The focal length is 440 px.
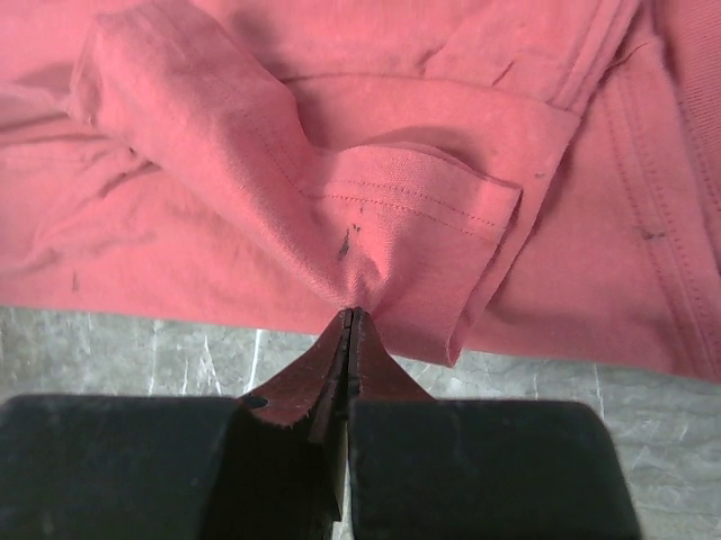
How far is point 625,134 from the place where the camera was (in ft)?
0.453

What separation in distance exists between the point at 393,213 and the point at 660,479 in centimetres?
14.1

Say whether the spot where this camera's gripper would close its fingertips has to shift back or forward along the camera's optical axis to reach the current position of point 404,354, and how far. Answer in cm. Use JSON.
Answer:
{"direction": "forward", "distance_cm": 2.2}

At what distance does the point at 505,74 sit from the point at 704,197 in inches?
2.86

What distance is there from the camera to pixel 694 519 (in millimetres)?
160

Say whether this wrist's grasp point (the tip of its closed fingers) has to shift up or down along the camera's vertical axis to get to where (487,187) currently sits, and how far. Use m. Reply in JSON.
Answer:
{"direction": "up", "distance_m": 0.047}

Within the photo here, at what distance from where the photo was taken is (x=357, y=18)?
17.9 cm

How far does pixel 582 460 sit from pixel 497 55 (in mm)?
148

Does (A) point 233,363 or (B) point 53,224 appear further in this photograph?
(B) point 53,224

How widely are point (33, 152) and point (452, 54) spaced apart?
0.286 meters

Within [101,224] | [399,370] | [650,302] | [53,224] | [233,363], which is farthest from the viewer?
[53,224]

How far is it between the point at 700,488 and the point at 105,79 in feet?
0.894

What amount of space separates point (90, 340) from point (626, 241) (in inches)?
13.66

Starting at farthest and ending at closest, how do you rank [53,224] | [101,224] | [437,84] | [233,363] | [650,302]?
[53,224] > [101,224] > [233,363] > [437,84] > [650,302]

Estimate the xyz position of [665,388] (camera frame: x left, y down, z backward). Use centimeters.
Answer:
(-10.6, 4.3, -15.7)

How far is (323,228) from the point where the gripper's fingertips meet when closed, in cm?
4.4

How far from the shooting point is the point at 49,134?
11.06 inches

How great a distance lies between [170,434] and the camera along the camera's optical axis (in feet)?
0.106

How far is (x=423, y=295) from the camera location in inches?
6.61

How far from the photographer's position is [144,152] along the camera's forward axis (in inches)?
7.19

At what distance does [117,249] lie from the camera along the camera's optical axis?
285 millimetres

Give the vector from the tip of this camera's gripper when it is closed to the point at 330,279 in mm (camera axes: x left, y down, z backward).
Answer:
(10, -14, -22)

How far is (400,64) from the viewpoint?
0.171 meters

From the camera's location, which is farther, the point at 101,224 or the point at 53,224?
the point at 53,224

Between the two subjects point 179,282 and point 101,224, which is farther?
point 101,224

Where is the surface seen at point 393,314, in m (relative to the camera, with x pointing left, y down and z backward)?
(-0.009, 0.018, -0.169)

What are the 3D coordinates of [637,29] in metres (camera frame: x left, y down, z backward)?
(-0.081, -0.072, -0.132)
